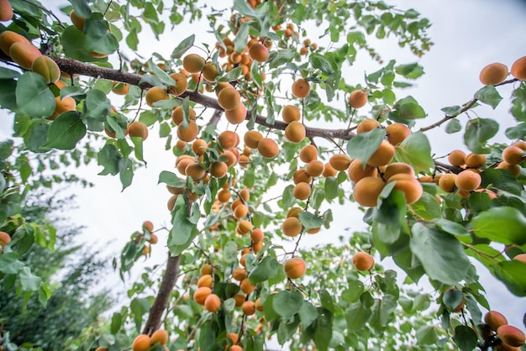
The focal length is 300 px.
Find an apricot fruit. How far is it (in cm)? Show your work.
Position in the image: (368, 191)
Opposite edges: (359, 203), (378, 178)
Size in pixels = √((378 - 359)² + (203 - 178)²) = 31 px
True size ≈ 4.4 cm
Depth = focal length × true size / size in pixels = 300 × 4.4 / 31 = 42.6 cm
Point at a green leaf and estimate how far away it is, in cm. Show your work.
Position in the image: (439, 254)
Opposite edges: (412, 226), (463, 278)
Size in pixels = √((463 - 412)² + (278 - 226)²) = 73 px
True size ≈ 8.5 cm
Depth = focal length × true size / size in pixels = 300 × 8.5 / 73 = 34.9 cm
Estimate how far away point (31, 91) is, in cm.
45.6
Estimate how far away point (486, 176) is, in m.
0.61
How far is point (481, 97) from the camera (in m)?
0.59
